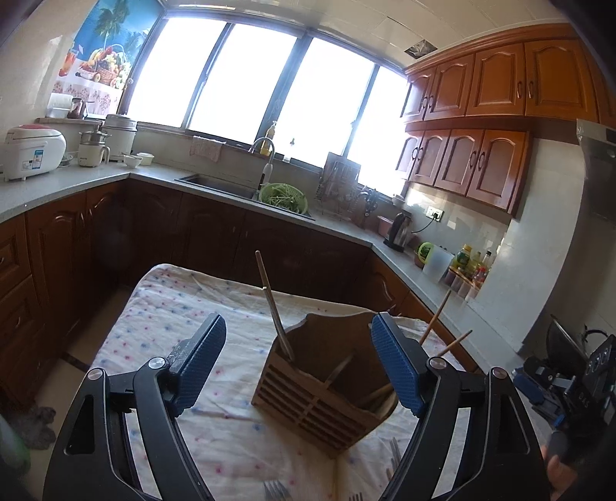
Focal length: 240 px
[request] What is the distance between the camera and the surface at column 429, row 70?
[reply] It's about 117 centimeters away.
[request] What is the distance between the camera and the surface at column 333, row 284?
[reply] It's about 137 centimeters away.
[request] What is the distance between the camera and the surface at column 260, row 227?
[reply] It's about 120 centimeters away.
[request] What is the distance between the camera and the surface at column 454, row 315?
[reply] It's about 69 centimeters away.
